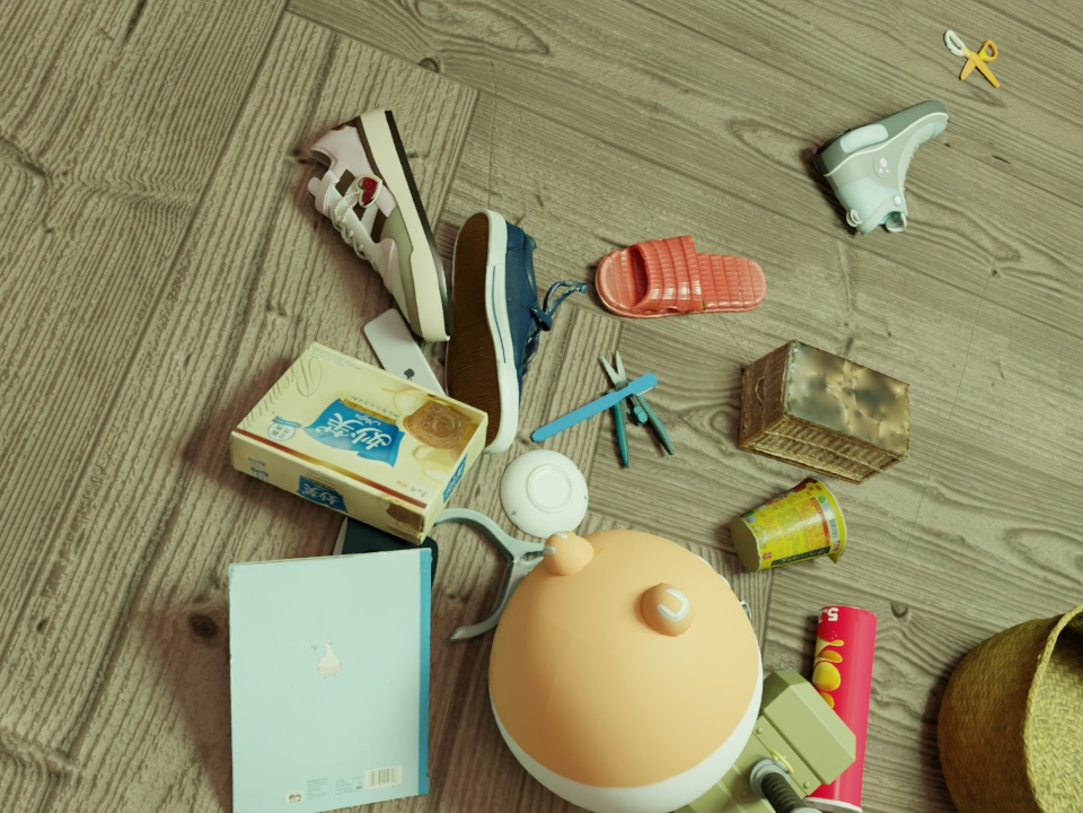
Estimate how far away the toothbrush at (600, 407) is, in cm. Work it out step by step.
Edge pixels: (530, 438), (656, 377)
True size parallel to the image plane ≈ 16.5 cm
Size in pixels = √((656 - 530)² + (438 - 377)²) = 140 px
Focal length ≈ 1040 px
Distance = focal length × true size / size in pixels = 1040 × 16.5 / 140 = 122.6 cm
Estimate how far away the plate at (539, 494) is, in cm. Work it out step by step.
Edge pixels: (542, 449), (542, 540)
True size parallel to the image plane ≈ 10.2 cm
Size in pixels = 540 - 449 = 91 px
Distance = focal length × true size / size in pixels = 1040 × 10.2 / 91 = 116.6 cm
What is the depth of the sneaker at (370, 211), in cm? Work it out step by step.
Edge pixels: (355, 117), (432, 343)
True size parallel to the image plane ≈ 26.6 cm
Size in pixels = √((432 - 355)² + (343 - 117)²) = 239 px
Distance = focal length × true size / size in pixels = 1040 × 26.6 / 239 = 115.7 cm
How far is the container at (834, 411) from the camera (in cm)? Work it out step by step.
Edge pixels: (740, 384), (910, 434)
True size parallel to the image plane ≈ 22.0 cm
Size in pixels = √((910 - 740)² + (434 - 384)²) = 177 px
Distance = focal length × true size / size in pixels = 1040 × 22.0 / 177 = 129.3 cm
